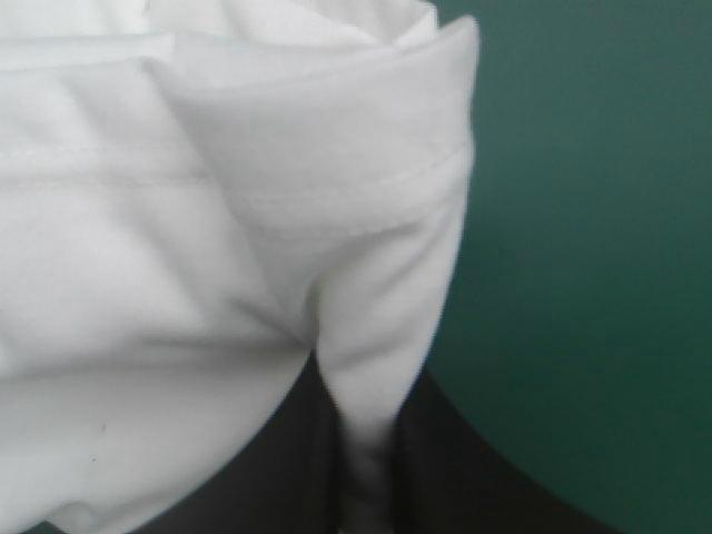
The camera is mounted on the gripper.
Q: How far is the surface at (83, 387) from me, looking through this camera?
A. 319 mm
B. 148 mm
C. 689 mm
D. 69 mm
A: B
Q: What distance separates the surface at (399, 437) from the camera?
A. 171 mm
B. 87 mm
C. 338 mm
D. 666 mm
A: B
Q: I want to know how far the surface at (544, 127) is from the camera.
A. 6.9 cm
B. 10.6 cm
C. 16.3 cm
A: C
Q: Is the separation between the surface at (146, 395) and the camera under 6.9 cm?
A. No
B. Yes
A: A
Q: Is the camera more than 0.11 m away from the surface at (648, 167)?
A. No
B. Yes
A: B
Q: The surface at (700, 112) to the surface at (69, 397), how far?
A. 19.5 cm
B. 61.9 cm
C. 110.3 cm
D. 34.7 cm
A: A
